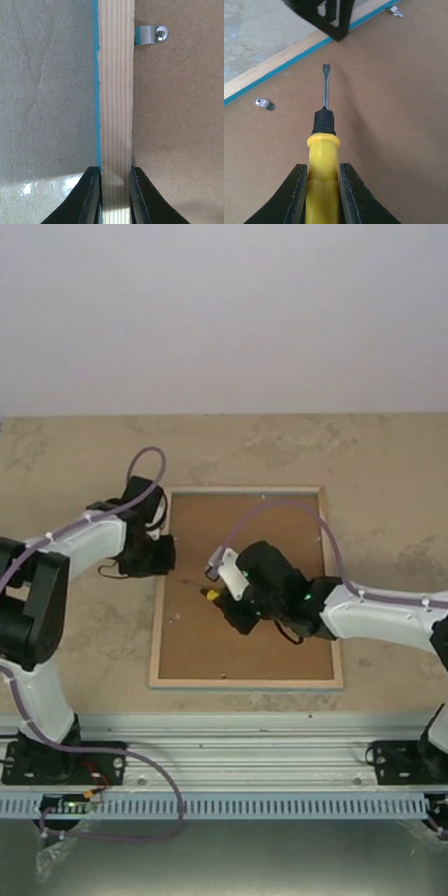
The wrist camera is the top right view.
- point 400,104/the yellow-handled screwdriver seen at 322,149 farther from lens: point 400,104
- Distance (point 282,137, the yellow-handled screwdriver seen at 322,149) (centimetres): 8
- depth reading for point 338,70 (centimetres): 19
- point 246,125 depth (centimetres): 17
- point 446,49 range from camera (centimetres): 20
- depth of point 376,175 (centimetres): 16
